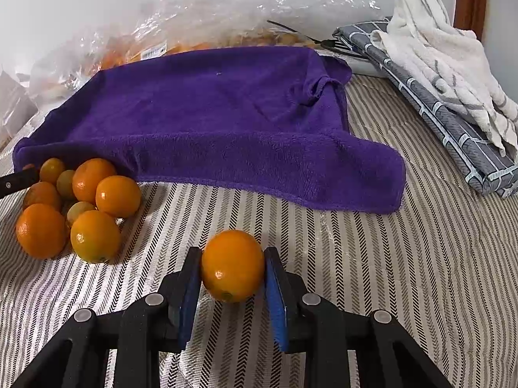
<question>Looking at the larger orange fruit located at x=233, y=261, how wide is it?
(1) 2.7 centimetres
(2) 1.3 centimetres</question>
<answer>(1) 2.7 centimetres</answer>
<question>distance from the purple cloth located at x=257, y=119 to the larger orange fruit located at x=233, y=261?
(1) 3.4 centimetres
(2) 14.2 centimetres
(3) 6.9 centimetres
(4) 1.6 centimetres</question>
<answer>(2) 14.2 centimetres</answer>
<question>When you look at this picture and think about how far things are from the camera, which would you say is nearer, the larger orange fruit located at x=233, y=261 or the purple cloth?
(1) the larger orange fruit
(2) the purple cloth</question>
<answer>(1) the larger orange fruit</answer>
